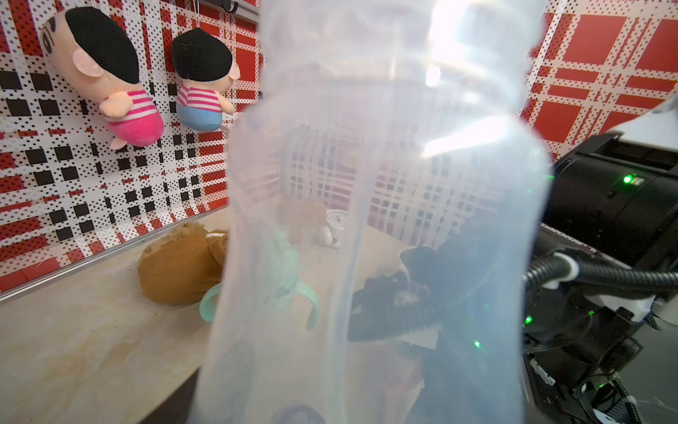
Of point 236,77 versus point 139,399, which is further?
point 236,77

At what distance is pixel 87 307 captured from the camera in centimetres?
35.4

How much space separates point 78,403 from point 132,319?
10.4 centimetres

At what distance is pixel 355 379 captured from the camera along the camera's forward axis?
10.4 cm

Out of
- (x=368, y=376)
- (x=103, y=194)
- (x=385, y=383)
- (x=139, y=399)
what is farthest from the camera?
(x=103, y=194)

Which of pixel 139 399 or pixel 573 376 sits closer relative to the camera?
pixel 139 399

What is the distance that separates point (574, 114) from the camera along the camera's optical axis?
0.51 meters

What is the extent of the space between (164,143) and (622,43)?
3.139 feet

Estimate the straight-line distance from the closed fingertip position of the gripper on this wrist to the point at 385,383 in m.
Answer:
0.02

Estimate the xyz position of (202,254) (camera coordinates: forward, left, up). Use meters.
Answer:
(0.367, 0.215, -0.065)

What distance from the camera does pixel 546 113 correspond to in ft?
1.72

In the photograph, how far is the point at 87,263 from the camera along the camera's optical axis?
446mm

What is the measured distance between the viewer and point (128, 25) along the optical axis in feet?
1.36

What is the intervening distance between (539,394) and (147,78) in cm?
83.0

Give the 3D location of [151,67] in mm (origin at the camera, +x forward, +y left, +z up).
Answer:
(468, 376, 262)

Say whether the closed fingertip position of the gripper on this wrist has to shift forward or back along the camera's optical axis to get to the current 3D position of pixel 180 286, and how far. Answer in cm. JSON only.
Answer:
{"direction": "forward", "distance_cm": 26.1}

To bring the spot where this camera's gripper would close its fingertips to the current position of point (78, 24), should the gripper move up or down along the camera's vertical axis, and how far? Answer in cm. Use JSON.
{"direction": "up", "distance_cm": 27.3}

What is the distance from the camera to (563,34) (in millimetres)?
476

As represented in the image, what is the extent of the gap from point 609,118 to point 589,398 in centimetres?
49.4

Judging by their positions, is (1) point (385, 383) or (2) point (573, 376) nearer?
(1) point (385, 383)

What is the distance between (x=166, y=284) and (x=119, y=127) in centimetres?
24.1

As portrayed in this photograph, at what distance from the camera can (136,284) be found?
402 millimetres

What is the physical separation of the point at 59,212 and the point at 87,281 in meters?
0.14

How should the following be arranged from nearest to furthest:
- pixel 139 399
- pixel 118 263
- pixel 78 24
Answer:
pixel 139 399
pixel 78 24
pixel 118 263

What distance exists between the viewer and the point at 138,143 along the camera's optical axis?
398 millimetres

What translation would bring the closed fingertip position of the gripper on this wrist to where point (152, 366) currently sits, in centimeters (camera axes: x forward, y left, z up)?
(20.5, 24.1, -13.5)

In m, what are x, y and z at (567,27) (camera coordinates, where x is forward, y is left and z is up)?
(0.472, -0.447, 0.339)
